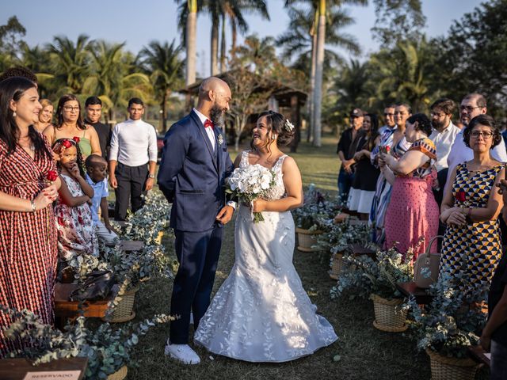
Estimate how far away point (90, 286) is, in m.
3.645
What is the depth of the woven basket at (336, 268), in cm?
645.7
